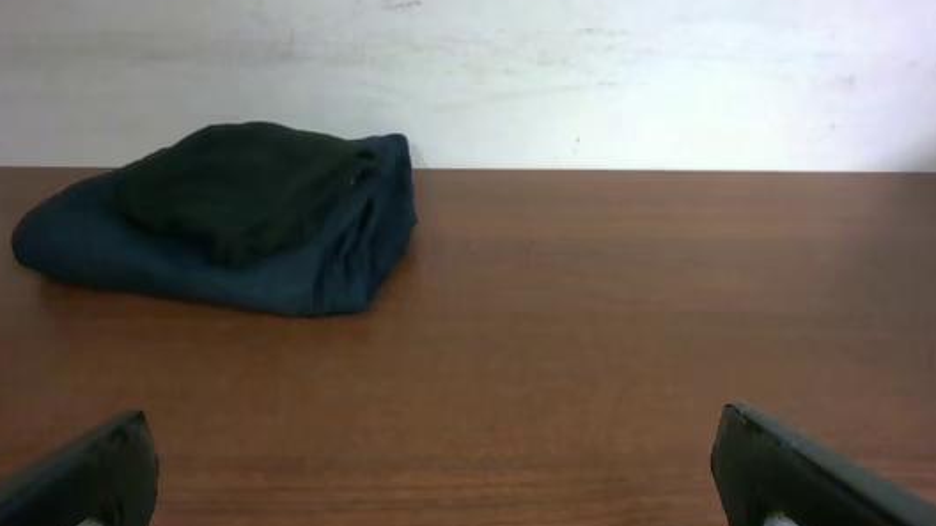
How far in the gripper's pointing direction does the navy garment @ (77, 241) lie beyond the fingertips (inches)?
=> approximately 11.6 in
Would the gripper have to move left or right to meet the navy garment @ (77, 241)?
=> left
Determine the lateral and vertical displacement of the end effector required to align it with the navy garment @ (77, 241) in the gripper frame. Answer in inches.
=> left: 10.2 in and down: 4.4 in
